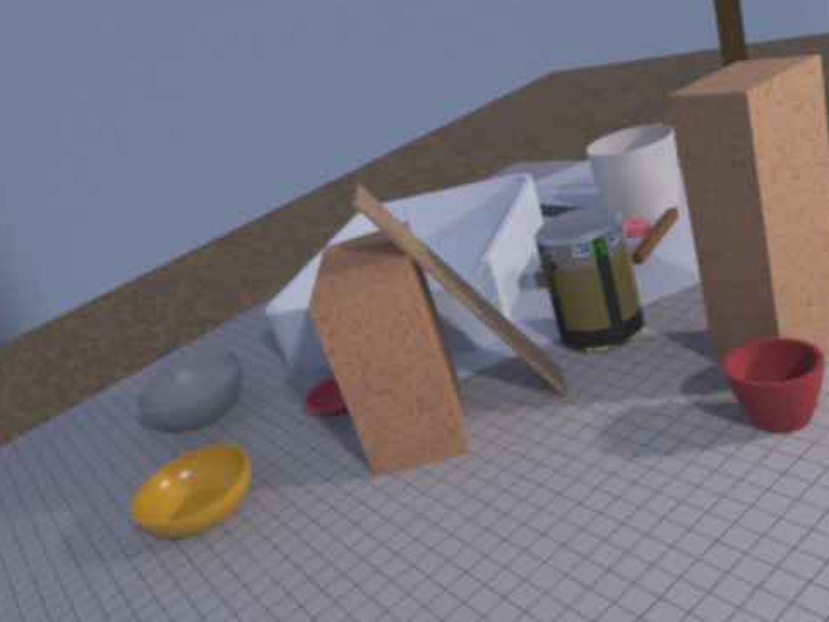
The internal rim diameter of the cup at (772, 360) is 2.1 in.
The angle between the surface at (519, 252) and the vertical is 0°.
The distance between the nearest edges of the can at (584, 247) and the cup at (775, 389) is 5.0 in.
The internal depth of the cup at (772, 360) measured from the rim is 1.6 in.
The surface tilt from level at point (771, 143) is 90°.
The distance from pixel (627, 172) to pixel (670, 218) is 2.8 in.
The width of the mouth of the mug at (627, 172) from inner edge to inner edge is 3.7 in.
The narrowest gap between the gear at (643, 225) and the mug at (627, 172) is 0.7 in.
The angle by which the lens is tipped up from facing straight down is 67°.
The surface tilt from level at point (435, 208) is 90°.
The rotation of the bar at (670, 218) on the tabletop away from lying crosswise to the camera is 56°.
